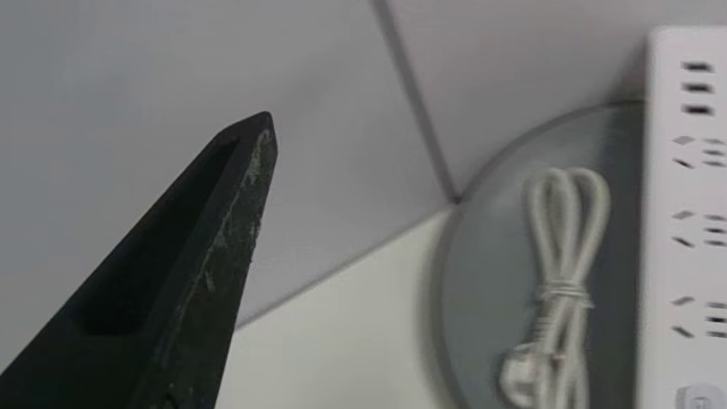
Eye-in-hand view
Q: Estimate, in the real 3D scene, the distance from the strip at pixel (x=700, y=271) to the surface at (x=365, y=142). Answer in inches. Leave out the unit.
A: 6.4
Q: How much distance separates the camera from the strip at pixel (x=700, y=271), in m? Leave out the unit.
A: 0.288
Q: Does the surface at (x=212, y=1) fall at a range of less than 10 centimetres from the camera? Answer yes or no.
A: no
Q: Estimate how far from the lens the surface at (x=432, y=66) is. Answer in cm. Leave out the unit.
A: 30.5
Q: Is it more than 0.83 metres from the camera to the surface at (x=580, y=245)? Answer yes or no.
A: no
